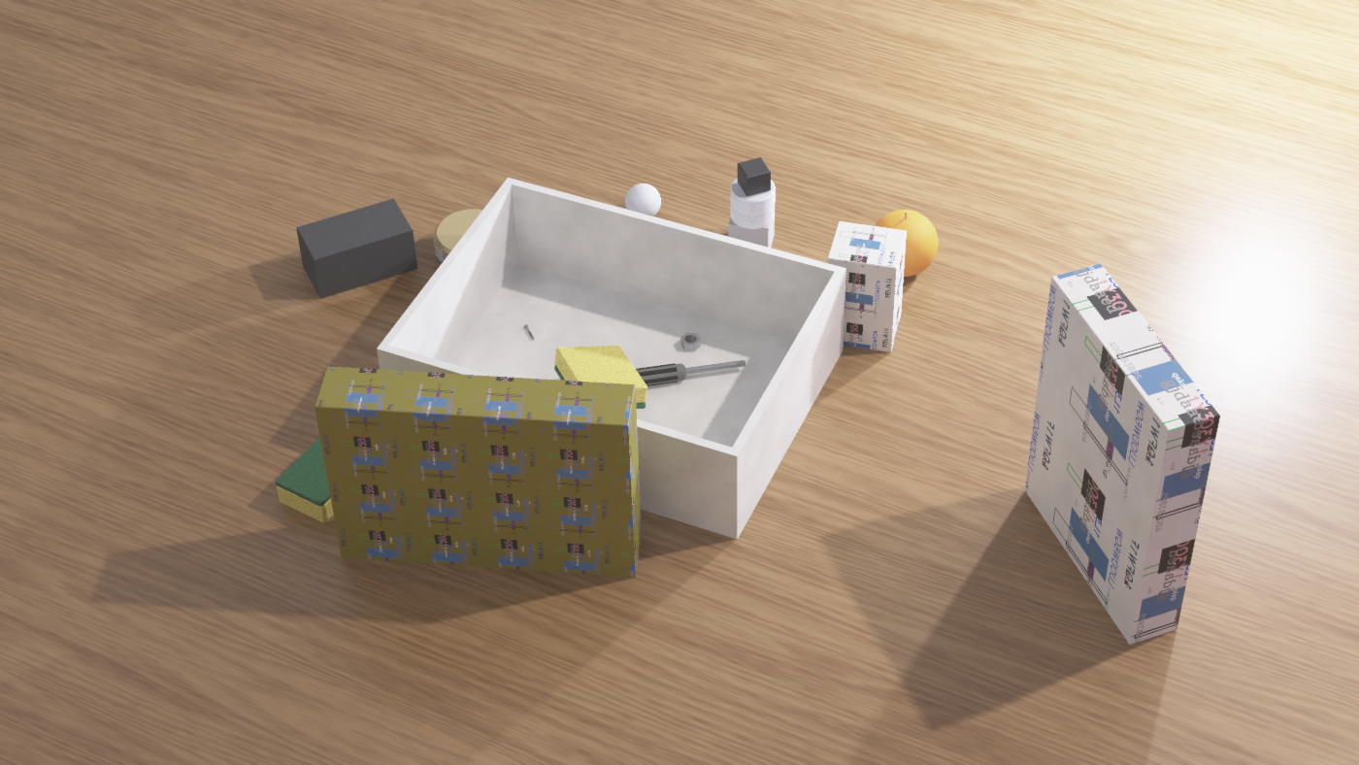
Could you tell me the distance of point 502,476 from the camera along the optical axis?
223.5 centimetres

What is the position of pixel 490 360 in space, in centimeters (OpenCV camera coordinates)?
(-20.6, -2.4, 254.3)

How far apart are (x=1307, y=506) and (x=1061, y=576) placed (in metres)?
0.275

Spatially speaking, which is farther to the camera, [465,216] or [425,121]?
[425,121]

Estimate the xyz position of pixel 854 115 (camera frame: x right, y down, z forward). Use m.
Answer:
(0.214, -0.327, 2.851)

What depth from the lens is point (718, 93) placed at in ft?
9.470

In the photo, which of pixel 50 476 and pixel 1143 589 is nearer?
pixel 1143 589

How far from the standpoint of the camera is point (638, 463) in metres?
2.280

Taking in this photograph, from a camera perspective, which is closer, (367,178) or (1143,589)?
(1143,589)

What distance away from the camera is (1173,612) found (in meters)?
2.235

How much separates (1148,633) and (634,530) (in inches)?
19.95

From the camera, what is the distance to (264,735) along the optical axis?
2.185 metres

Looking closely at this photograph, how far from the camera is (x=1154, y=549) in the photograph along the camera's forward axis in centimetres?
215.4

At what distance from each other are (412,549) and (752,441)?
356 millimetres

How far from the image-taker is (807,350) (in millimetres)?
2408

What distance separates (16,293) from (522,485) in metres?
0.748

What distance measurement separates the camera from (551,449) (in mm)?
2202
